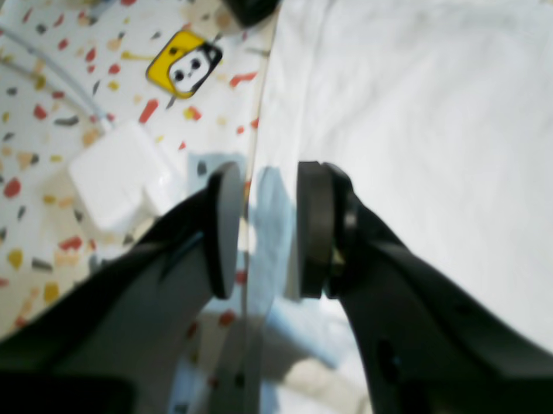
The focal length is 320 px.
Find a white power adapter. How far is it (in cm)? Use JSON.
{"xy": [122, 175], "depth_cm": 18.8}
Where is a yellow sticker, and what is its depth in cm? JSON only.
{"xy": [184, 64], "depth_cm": 23.4}
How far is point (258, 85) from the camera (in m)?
0.224
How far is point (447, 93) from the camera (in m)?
0.206
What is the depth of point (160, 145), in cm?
22.3
